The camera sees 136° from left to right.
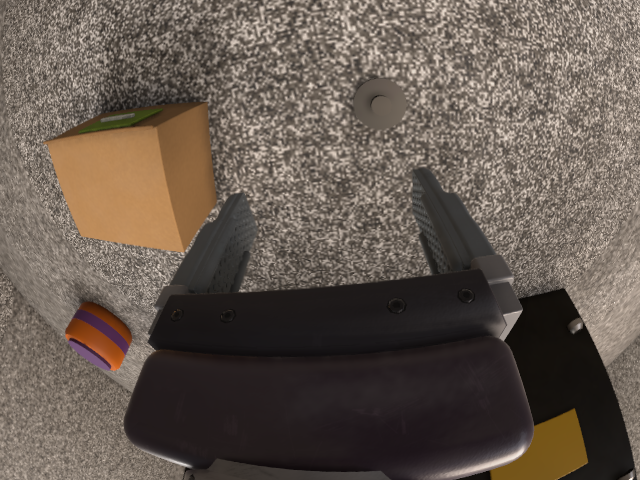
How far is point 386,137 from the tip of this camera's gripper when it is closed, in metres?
0.24

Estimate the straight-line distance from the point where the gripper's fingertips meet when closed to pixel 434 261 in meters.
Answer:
0.07

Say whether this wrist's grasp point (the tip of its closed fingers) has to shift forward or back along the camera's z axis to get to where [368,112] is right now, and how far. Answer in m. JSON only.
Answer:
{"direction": "forward", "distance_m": 0.166}

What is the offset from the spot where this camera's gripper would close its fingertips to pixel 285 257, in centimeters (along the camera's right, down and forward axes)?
(-6.9, 5.5, 34.3)

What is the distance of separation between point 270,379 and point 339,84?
343 mm

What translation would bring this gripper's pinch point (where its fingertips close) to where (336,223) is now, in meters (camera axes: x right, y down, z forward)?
(0.022, -0.004, 0.289)

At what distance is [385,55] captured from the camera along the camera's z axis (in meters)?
0.27

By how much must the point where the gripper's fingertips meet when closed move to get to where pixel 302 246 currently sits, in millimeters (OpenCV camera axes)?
(-36, 34, 324)

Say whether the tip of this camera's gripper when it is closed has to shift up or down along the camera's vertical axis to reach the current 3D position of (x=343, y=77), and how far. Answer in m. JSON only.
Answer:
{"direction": "up", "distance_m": 0.184}

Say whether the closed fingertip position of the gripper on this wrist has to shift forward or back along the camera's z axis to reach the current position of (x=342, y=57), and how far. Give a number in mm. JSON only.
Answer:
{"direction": "forward", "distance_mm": 129}

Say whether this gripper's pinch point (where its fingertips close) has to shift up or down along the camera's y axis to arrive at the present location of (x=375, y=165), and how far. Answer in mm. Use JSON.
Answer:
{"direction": "up", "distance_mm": 85}

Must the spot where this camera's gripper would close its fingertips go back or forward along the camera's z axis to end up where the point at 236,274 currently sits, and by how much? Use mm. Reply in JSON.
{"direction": "back", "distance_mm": 23}

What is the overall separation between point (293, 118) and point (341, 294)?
32.6cm

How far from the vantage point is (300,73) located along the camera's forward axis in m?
0.30

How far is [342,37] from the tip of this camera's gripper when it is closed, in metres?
0.25

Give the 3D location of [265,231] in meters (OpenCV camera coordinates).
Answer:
(-0.095, -0.015, 0.459)

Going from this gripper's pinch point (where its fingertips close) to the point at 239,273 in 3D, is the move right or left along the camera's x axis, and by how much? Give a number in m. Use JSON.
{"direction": "left", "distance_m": 0.046}

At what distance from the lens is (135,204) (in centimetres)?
28.0

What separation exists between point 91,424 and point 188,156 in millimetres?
2184

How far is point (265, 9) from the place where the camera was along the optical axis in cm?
24.2
